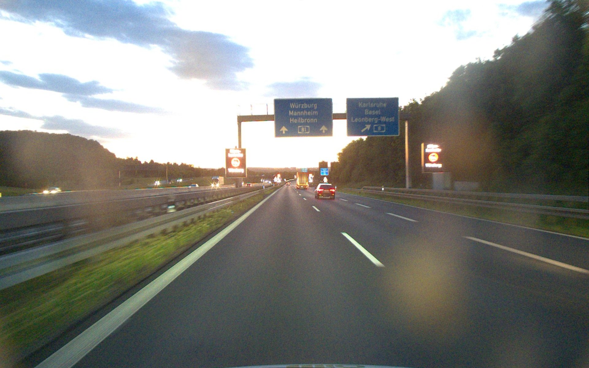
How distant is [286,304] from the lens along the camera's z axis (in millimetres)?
6264

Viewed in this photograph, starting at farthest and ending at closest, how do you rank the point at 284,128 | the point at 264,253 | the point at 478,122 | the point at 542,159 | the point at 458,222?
the point at 284,128, the point at 478,122, the point at 542,159, the point at 458,222, the point at 264,253

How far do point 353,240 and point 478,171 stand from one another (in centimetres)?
3223

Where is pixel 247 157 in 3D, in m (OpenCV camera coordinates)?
(-4.43, -1.93, 42.37)

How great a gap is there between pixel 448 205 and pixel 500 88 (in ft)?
39.2

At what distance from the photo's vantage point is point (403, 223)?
19.7 meters

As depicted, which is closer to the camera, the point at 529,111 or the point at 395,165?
the point at 529,111

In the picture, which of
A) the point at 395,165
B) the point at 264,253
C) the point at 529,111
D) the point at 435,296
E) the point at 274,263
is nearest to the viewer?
the point at 435,296

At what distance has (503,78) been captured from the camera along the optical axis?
135ft

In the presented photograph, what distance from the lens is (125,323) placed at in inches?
210

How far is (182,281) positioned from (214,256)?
8.97 ft

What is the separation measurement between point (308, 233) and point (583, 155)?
55.1ft

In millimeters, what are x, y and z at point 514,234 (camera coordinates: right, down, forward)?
(6724, 1600, 15502)

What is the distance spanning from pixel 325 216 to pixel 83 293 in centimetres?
1776

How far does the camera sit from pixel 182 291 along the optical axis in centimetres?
700

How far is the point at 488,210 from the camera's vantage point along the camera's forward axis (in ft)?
84.3

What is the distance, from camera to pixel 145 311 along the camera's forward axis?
5.92m

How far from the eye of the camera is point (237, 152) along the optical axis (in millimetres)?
42687

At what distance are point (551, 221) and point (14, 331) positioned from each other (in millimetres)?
21751

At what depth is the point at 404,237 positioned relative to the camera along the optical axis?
1420 centimetres

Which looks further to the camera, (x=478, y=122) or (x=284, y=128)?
(x=284, y=128)

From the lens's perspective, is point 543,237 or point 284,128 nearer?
point 543,237

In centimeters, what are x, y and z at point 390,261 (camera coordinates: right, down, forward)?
(184, 154, 996)
